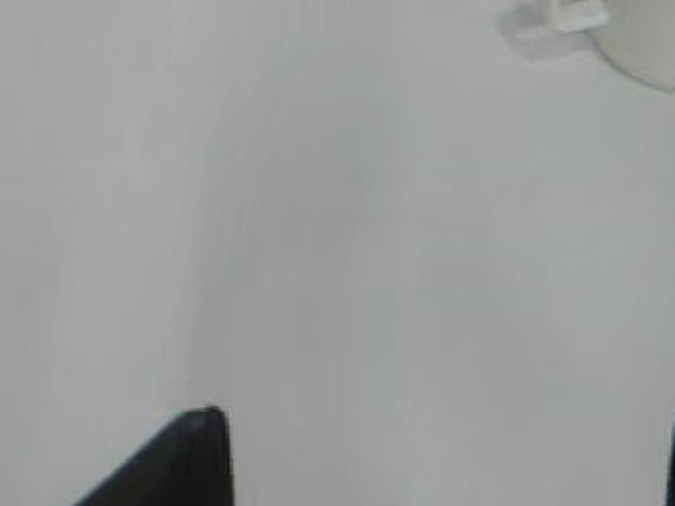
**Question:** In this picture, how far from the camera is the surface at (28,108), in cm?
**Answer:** ~43.0 cm

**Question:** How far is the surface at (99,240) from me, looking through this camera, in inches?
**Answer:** ~14.9 in

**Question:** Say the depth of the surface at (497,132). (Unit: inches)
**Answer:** ~15.6 in

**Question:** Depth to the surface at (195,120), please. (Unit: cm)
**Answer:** ~41.6 cm

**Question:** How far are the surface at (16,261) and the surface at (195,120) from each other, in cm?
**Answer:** ~9.3 cm

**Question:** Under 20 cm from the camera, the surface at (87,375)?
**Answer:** No

